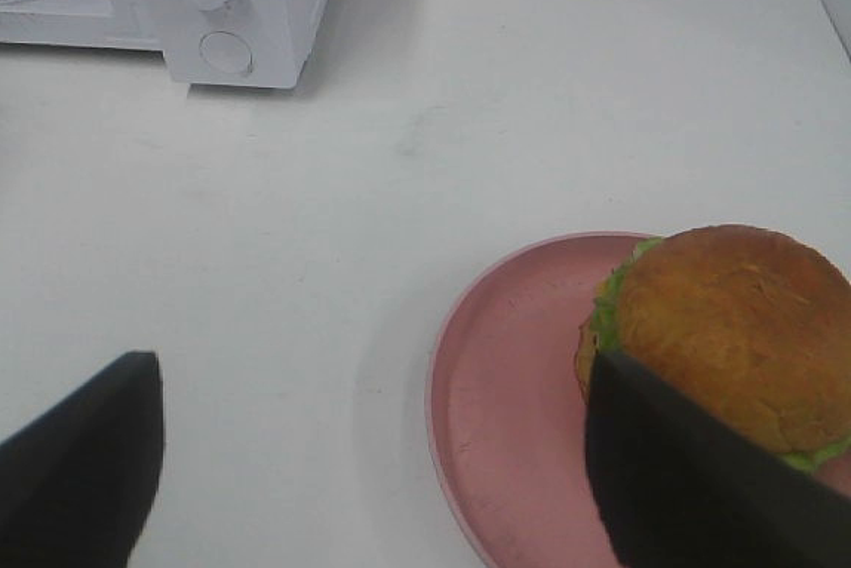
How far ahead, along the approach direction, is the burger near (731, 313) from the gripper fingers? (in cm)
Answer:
~15.2 cm
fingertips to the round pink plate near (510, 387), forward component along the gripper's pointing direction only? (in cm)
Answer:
~22.2 cm
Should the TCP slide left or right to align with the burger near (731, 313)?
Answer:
Right
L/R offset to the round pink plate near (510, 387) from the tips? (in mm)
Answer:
Right by 73 mm
